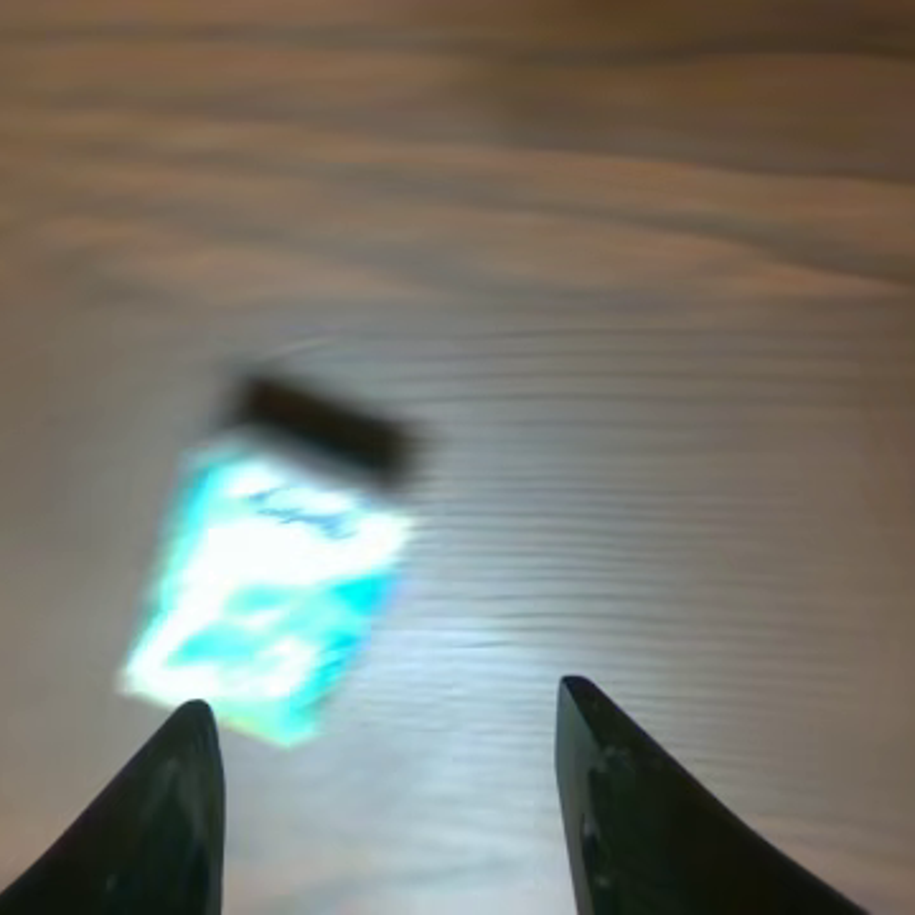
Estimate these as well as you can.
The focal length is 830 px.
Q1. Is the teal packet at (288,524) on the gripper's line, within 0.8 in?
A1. no

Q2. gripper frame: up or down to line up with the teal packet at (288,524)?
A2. down

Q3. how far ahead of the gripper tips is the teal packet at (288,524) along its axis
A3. around 11.9 cm

